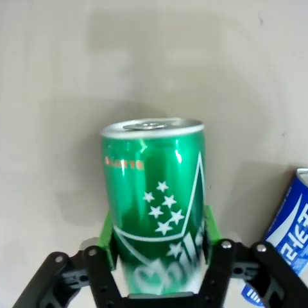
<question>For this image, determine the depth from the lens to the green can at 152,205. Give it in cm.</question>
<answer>approximately 11 centimeters</answer>
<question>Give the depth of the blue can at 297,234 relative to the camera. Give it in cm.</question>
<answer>approximately 14 centimeters</answer>
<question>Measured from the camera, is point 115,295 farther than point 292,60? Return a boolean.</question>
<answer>false</answer>
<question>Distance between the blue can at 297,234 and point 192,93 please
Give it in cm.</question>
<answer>approximately 13 centimeters</answer>
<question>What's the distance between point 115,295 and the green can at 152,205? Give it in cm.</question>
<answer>approximately 4 centimeters</answer>
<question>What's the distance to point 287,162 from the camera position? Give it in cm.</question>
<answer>approximately 16 centimeters</answer>
